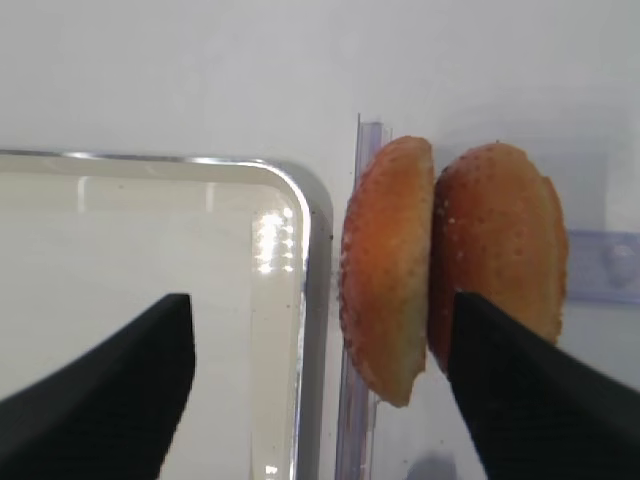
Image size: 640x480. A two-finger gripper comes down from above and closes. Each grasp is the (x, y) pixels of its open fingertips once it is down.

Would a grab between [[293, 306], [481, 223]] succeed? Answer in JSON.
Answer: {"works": true}

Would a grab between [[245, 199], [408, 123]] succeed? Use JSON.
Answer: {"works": false, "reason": "slips"}

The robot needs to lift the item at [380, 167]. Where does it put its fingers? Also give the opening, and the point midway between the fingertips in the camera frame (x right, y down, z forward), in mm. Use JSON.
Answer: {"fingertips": [[310, 259], [457, 270]], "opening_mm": 49, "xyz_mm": [20, 13, 164]}

